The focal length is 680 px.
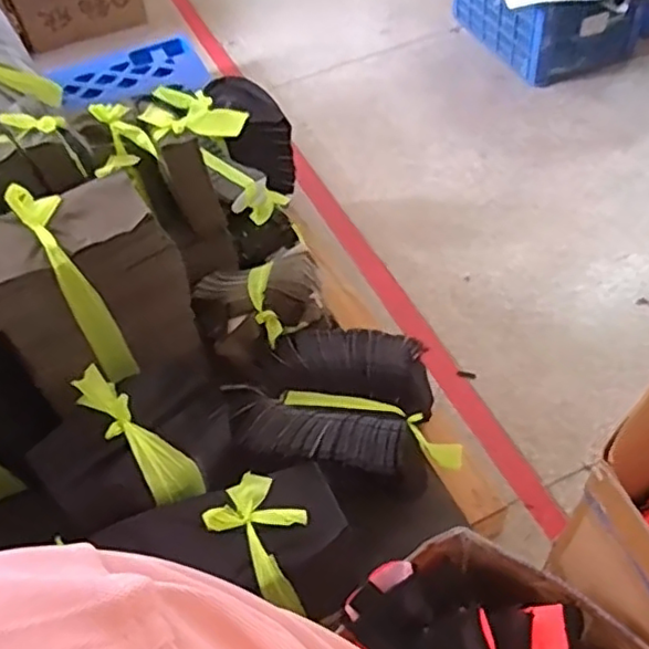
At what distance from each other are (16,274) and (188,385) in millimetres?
326

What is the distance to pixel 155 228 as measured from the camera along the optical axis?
122.3 cm

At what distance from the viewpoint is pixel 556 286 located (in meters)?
1.849

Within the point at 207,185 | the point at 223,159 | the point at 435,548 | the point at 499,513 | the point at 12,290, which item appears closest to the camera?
the point at 435,548

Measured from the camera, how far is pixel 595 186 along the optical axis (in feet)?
7.113

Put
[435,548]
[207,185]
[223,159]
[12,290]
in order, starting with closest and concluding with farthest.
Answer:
[435,548] → [12,290] → [207,185] → [223,159]

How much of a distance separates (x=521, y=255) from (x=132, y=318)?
1.131 meters

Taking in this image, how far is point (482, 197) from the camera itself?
2.152 m

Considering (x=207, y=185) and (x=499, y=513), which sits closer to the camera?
(x=499, y=513)

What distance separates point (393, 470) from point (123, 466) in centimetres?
46.0

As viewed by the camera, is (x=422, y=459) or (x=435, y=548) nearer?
(x=435, y=548)

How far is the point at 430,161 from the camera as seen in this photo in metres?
2.310

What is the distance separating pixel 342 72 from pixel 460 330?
1.458 m

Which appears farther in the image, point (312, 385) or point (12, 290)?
point (312, 385)

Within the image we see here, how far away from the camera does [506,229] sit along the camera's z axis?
201.5cm

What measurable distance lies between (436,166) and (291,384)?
120.3cm

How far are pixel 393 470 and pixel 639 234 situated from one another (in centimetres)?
126.6

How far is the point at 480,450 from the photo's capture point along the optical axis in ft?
5.018

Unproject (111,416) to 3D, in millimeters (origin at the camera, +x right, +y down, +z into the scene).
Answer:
(-362, 158, 1152)

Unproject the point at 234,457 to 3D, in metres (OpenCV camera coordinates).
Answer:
(-0.165, 0.247, 1.238)

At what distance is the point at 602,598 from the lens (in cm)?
82.7

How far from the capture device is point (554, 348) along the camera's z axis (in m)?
1.704

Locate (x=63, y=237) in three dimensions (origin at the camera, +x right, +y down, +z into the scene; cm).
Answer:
(-42.9, -13.9, 115.9)
